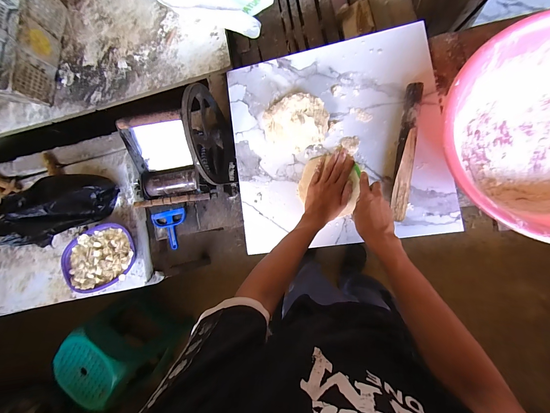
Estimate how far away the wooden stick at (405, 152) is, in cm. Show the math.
Endpoints: (414, 82), (396, 221)
Physical size ≈ 31.4 cm
Size in pixels = √((414 - 396)² + (221 - 82)²) = 140 px
Focal length ≈ 250 px
Depth = focal length × physical size / size in pixels = 250 × 31.4 / 140 = 56.1 cm
